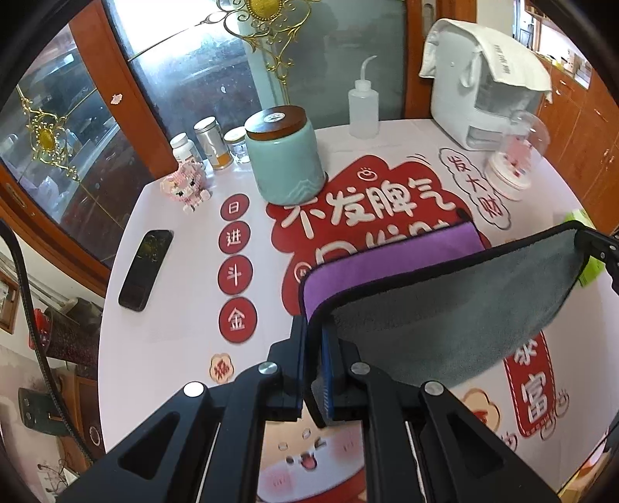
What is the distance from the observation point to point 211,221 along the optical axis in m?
0.39

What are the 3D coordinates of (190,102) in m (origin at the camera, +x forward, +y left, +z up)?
(0.398, 0.265, 0.360)

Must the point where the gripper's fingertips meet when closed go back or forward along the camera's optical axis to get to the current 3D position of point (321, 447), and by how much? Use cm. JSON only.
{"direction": "forward", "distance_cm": 7.4}

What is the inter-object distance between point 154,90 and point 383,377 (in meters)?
0.62

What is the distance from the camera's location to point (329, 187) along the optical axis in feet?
1.28

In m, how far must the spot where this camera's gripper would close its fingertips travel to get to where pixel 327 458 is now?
0.19

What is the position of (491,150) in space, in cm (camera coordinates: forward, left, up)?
(40.0, -44.2, 27.1)

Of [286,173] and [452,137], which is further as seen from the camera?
[452,137]

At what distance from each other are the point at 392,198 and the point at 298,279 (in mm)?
201

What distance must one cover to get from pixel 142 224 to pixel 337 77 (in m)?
0.56

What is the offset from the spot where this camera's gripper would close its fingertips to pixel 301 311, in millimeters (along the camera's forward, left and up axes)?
(156, 8, -25)

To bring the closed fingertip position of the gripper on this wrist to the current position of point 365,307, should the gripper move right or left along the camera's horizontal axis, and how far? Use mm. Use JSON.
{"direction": "right", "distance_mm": 32}

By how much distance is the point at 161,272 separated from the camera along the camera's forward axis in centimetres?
35.5

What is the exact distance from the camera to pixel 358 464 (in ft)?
0.61

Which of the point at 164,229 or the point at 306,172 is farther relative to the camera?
the point at 164,229

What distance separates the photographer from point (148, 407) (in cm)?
24.2

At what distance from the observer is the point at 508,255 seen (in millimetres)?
125

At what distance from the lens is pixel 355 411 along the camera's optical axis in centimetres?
6.6

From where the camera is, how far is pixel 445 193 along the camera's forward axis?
35.2 centimetres

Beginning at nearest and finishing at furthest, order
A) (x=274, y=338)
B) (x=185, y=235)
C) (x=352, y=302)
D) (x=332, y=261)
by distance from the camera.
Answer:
(x=352, y=302) < (x=274, y=338) < (x=332, y=261) < (x=185, y=235)

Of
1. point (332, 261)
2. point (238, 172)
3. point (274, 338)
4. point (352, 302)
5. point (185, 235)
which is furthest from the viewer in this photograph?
point (238, 172)

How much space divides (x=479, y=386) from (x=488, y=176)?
384mm

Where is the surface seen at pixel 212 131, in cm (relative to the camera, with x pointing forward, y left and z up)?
(39.6, 19.1, 26.0)

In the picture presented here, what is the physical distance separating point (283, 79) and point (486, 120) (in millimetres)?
435

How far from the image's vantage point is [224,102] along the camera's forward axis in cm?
42.7

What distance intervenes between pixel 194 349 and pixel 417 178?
450mm
